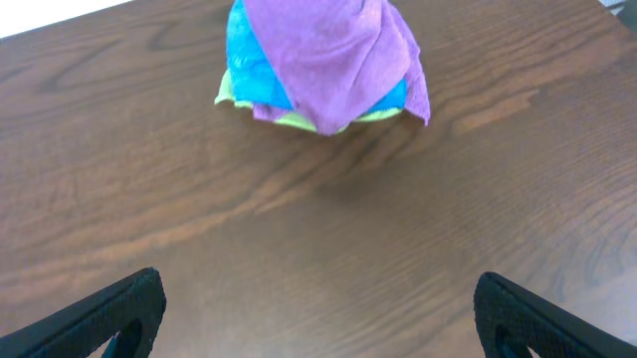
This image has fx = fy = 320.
the lime-green cloth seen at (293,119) horizontal side vs hand ... left
fingertip plane to the lime-green cloth ... 26.9 centimetres
